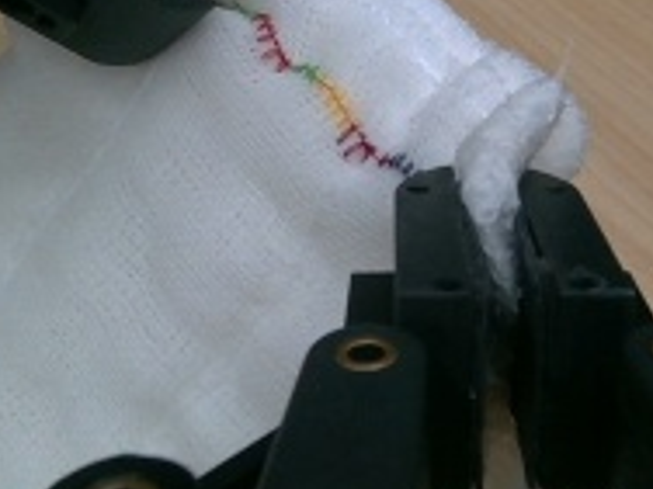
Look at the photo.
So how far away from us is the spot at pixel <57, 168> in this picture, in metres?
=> The spot at pixel <57, 168> sits 0.144 metres from the camera.
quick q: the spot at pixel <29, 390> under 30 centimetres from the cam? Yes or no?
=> yes
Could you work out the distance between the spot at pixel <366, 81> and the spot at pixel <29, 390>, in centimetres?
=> The segment joining the spot at pixel <366, 81> and the spot at pixel <29, 390> has a length of 8.1 centimetres.
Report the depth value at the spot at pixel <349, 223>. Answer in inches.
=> The spot at pixel <349, 223> lies at roughly 4.1 inches from the camera.
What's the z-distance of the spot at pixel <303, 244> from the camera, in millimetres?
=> The camera sees the spot at pixel <303, 244> at a depth of 110 millimetres.
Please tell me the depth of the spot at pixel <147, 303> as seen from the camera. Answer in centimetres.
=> The spot at pixel <147, 303> appears at a camera distance of 12.7 centimetres.
